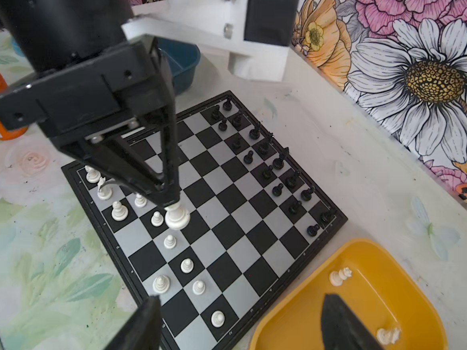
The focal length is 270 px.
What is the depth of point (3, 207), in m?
0.36
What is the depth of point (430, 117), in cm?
56.3
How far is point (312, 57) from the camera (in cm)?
72.5
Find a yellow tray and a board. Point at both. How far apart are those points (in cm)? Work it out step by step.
Yellow tray: pixel (381, 294), depth: about 40.0 cm
Board: pixel (248, 243), depth: about 38.5 cm
Offset across the image: about 21.4 cm
Depth offset = 40.0 - 38.5 = 1.5 cm
Total distance = sqrt(offset across the image^2 + depth offset^2) = sqrt(21.4^2 + 1.5^2) = 21.5 cm
